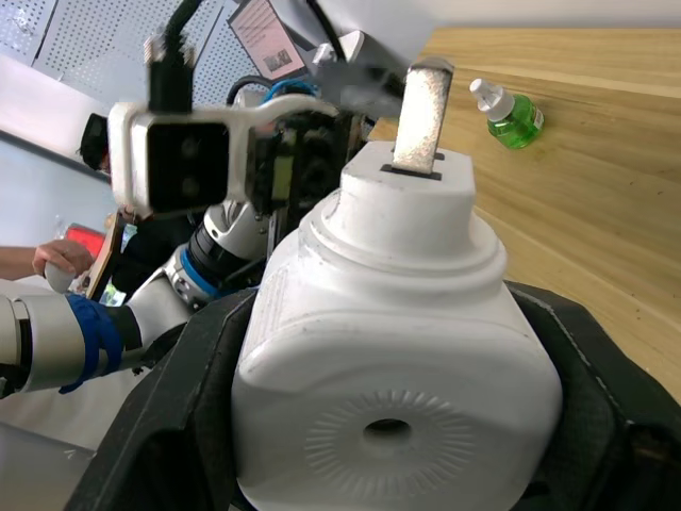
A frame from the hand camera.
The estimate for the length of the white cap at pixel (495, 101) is 0.044 m.
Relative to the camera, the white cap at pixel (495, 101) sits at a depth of 0.371 m.
